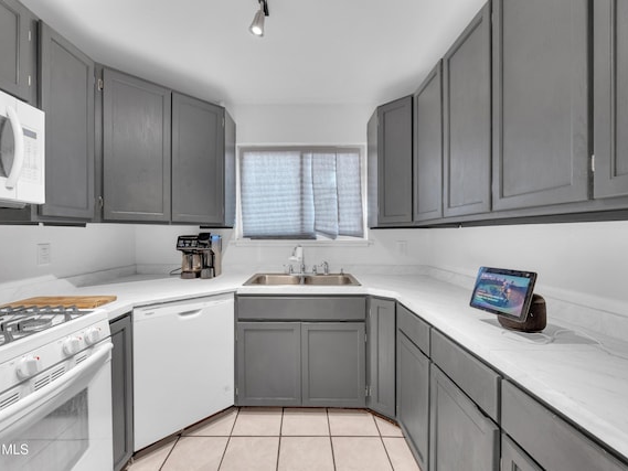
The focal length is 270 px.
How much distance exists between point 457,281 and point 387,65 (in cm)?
166

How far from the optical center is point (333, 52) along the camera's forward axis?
1843 mm

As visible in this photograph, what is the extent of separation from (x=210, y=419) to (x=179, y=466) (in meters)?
0.36

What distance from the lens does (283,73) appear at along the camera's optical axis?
2.09m

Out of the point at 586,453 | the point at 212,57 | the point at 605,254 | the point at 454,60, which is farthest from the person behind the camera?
the point at 212,57

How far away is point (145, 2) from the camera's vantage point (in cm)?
140

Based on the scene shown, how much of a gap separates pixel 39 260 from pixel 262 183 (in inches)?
65.3

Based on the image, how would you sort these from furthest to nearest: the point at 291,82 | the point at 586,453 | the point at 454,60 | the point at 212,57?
1. the point at 291,82
2. the point at 212,57
3. the point at 454,60
4. the point at 586,453

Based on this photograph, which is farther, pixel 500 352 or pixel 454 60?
pixel 454 60

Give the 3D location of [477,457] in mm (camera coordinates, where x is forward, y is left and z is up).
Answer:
(953, -556, -761)

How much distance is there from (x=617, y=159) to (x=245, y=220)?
2325mm

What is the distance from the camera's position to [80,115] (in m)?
1.47

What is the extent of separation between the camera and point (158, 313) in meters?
1.54

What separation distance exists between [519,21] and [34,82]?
207 cm

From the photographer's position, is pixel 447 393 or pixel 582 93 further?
pixel 447 393

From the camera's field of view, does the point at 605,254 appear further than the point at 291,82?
No

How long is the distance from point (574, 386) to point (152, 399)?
6.11 feet

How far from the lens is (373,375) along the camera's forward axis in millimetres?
1876

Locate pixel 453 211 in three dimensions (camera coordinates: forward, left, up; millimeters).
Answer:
(1504, -749, 132)

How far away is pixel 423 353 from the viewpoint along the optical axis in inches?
55.0

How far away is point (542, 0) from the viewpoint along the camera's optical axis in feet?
3.05

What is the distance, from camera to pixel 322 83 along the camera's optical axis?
7.33 ft

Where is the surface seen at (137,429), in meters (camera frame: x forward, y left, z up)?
(1.47, 0.99, -1.08)
